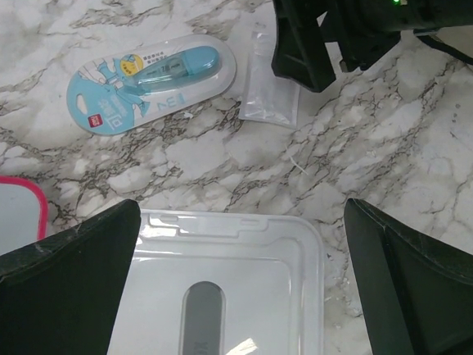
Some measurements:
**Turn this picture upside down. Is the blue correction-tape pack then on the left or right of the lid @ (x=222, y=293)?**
Right.

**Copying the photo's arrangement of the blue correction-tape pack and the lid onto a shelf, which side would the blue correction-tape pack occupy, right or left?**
Left.

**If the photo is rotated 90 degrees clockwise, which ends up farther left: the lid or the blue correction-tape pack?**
The lid.

